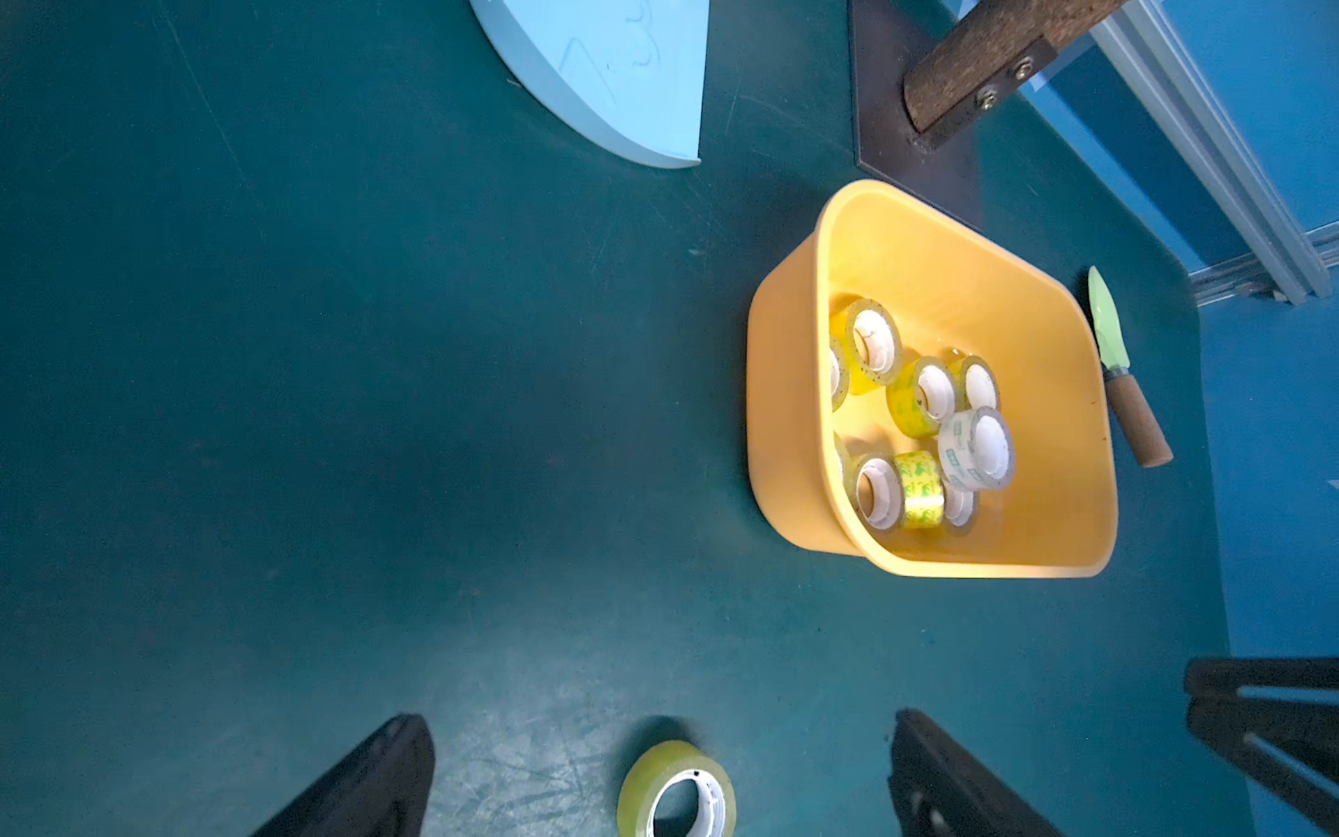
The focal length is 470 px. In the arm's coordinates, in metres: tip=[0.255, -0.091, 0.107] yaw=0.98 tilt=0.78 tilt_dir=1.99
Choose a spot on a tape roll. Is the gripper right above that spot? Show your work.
Tape roll: at (973, 434)
Where the gripper would land: (545, 630)
Gap right in the image ≈ 0.221 m
Gap up in the image ≈ 0.083 m
Image right, in the arm's axes = (cos(yaw), sin(yaw)) = (cos(0.98), sin(0.98)) = (0.557, 0.830)
Image up, in the arm's axes = (-sin(yaw), cos(yaw)) = (-0.830, 0.557)
Move = gap right × image right + gap up × image up = 0.221 × (0.557, 0.830) + 0.083 × (-0.830, 0.557) = (0.054, 0.230) m
New position = tip + move = (0.255, -0.091) + (0.054, 0.230) = (0.309, 0.139) m
Length of the move = √(0.054² + 0.230²) = 0.236 m
Lined up (within 0.02 m)? 0.236 ≥ 0.02, so no
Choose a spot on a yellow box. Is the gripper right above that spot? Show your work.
Yellow box: at (964, 298)
Where the gripper would land: (545, 630)
Gap right in the image ≈ 0.237 m
Gap up in the image ≈ 0.164 m
Image right, in the arm's axes = (cos(yaw), sin(yaw)) = (cos(0.98), sin(0.98)) = (0.557, 0.830)
Image up, in the arm's axes = (-sin(yaw), cos(yaw)) = (-0.830, 0.557)
Move = gap right × image right + gap up × image up = 0.237 × (0.557, 0.830) + 0.164 × (-0.830, 0.557) = (-0.004, 0.288) m
New position = tip + move = (0.255, -0.091) + (-0.004, 0.288) = (0.251, 0.197) m
Length of the move = √((-0.004)² + 0.288²) = 0.288 m
Lined up (within 0.02 m)? 0.288 ≥ 0.02, so no
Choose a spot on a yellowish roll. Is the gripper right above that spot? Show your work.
Yellowish roll: at (918, 469)
Where the gripper would land: (545, 630)
Gap right in the image ≈ 0.179 m
Gap up in the image ≈ 0.063 m
Image right, in the arm's axes = (cos(yaw), sin(yaw)) = (cos(0.98), sin(0.98)) = (0.557, 0.830)
Image up, in the arm's axes = (-sin(yaw), cos(yaw)) = (-0.830, 0.557)
Move = gap right × image right + gap up × image up = 0.179 × (0.557, 0.830) + 0.063 × (-0.830, 0.557) = (0.047, 0.184) m
New position = tip + move = (0.255, -0.091) + (0.047, 0.184) = (0.302, 0.093) m
Length of the move = √(0.047² + 0.184²) = 0.190 m
Lined up (within 0.02 m)? 0.190 ≥ 0.02, so no
